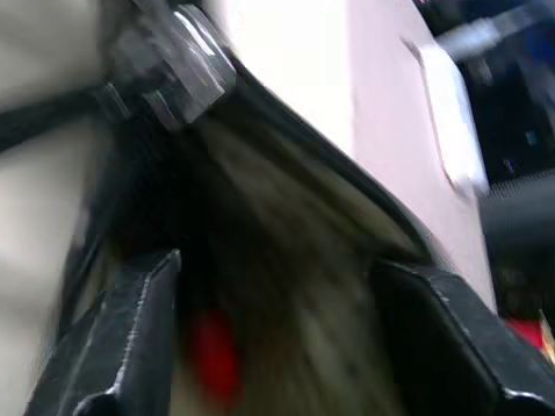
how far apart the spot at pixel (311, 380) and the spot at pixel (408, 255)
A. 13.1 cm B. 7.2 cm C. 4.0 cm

C

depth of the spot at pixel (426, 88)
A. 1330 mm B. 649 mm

B

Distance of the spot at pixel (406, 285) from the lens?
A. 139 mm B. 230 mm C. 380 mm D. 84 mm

D

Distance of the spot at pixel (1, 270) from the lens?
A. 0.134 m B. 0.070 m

A

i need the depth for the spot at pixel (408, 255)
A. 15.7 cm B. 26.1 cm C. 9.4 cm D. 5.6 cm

C

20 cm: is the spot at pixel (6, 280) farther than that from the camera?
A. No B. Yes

A

